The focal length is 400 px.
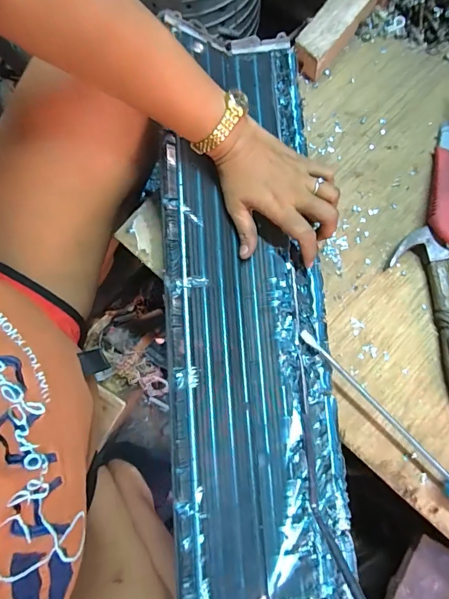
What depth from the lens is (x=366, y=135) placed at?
45.0cm

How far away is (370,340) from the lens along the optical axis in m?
0.420

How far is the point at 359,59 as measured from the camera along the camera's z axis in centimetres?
46.5

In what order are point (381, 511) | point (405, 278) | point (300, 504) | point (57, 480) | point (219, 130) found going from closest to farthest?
1. point (57, 480)
2. point (219, 130)
3. point (300, 504)
4. point (405, 278)
5. point (381, 511)

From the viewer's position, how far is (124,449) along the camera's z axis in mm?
703

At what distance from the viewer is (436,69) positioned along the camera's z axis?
0.453m

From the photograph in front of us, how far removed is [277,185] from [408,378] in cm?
24.3

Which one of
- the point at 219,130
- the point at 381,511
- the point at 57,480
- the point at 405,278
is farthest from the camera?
the point at 381,511

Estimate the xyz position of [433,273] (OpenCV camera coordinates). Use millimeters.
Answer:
(222, -28, 408)

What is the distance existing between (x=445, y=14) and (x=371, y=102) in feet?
0.408

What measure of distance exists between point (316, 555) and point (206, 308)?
25.2 cm

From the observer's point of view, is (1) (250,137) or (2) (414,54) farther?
(2) (414,54)

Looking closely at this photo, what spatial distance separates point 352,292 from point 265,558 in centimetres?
27.2

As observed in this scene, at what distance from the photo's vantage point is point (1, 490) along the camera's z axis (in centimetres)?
22.2

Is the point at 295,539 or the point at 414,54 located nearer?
the point at 295,539

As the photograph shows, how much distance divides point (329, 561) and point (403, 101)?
502 millimetres

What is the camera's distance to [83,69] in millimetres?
287

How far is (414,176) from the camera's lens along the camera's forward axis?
0.439 meters

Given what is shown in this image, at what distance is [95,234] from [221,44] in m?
0.264

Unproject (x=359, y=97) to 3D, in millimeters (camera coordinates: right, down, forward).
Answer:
(163, -243, 458)

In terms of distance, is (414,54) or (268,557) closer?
(268,557)

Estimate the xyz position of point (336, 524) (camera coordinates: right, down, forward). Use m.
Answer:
(0.106, 0.210, 0.378)

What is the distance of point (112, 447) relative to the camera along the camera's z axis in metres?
0.705
